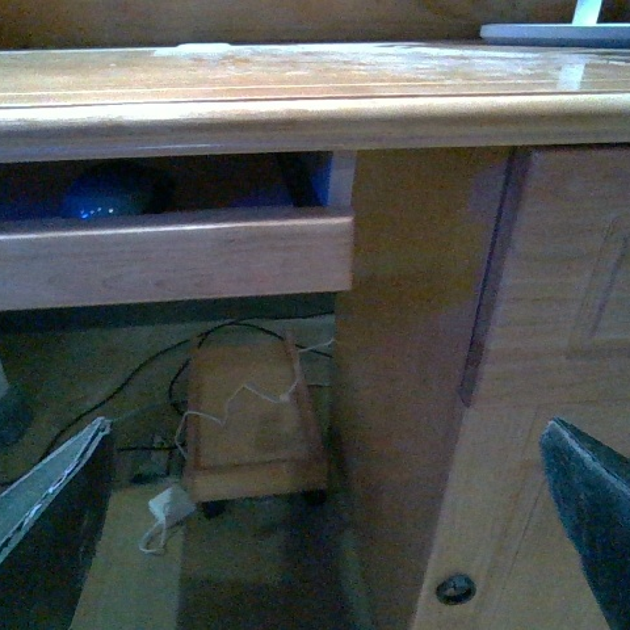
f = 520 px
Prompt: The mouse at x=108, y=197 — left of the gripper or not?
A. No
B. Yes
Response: B

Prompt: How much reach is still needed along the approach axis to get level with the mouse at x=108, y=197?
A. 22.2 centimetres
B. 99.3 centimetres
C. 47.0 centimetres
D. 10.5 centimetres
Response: A

